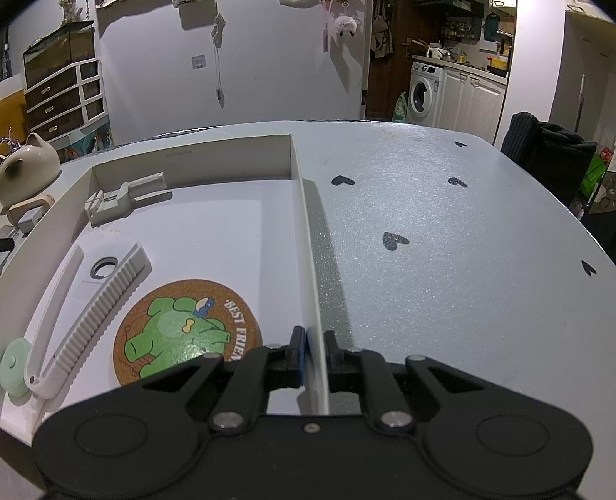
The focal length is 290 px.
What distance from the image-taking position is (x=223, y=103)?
100.8 centimetres

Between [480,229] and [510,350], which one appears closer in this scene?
[510,350]

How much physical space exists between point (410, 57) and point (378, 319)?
10.820 feet

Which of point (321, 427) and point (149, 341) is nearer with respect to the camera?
point (321, 427)

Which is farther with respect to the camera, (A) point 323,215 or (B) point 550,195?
(B) point 550,195

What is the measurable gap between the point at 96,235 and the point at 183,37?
3.465 feet

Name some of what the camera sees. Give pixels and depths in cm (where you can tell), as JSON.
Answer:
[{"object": "green cartoon", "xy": [184, 330], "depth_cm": 16.3}, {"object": "shallow white box", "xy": [303, 230]}]

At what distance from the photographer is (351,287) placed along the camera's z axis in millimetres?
206

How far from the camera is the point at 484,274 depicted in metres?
0.217

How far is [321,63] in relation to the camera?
36.70 inches

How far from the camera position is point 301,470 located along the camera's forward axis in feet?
0.136

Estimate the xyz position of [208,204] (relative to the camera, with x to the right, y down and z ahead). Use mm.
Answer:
(-110, -65, 280)

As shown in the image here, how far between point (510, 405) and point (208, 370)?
8.2 cm

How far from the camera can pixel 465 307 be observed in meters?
0.193

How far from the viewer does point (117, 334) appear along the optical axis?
6.12 inches

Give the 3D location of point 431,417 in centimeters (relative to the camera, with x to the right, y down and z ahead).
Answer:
(2.9, 3.8, 6.1)

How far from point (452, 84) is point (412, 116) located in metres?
0.715

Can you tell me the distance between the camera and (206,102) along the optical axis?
988 millimetres
